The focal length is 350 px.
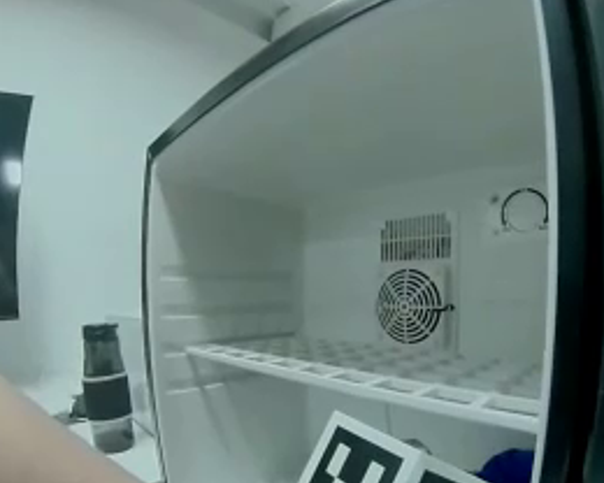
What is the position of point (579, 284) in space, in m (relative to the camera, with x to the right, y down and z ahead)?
(0.054, 0.006, 0.055)

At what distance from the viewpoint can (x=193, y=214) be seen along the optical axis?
405 mm

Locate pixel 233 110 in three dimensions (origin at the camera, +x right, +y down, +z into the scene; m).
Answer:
(-0.053, -0.099, 0.274)

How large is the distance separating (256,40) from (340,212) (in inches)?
89.99

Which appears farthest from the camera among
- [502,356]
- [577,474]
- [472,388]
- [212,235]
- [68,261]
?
[68,261]

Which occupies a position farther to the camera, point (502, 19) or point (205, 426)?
point (205, 426)

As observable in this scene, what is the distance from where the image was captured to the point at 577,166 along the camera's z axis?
0.059 meters

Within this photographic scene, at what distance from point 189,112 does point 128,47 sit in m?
1.865

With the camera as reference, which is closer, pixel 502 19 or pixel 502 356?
pixel 502 19

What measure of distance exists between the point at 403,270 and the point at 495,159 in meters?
0.148

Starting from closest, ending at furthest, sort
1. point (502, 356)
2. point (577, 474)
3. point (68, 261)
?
point (577, 474) < point (502, 356) < point (68, 261)

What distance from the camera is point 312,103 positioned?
0.830 feet

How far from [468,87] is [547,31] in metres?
0.153

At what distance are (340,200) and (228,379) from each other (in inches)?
10.26

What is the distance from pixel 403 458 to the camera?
13.5 centimetres

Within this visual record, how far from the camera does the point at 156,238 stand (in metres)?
0.377

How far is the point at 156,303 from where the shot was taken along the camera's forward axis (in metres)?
0.367

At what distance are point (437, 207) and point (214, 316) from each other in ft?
0.901

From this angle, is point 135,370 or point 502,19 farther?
point 135,370

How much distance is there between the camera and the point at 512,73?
0.584 feet

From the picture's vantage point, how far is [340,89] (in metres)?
0.234

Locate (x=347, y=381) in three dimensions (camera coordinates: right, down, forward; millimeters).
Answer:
(26, 87, 206)

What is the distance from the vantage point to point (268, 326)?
449 mm
